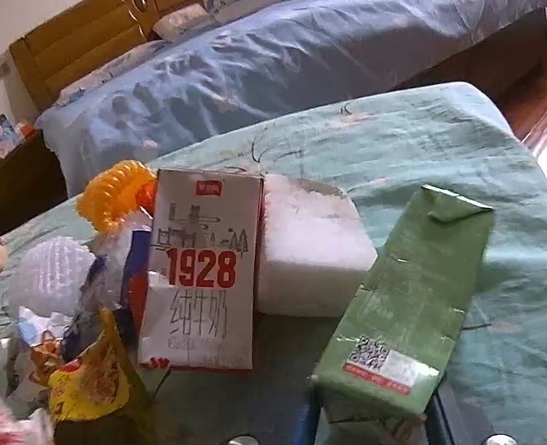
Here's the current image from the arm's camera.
Q1. Along the viewing direction, how far away is pixel (324, 23)?
A: 142.2 cm
B: 70.0 cm
C: 34.5 cm
D: 288.8 cm
A1. B

Q2. Along the viewing direction, how far away is pixel (544, 396)?
A: 22.4 cm
B: 10.4 cm
A2. B

Q3. Along the viewing direction, how far away is pixel (98, 81)?
A: 305.6 cm
B: 191.5 cm
A3. B

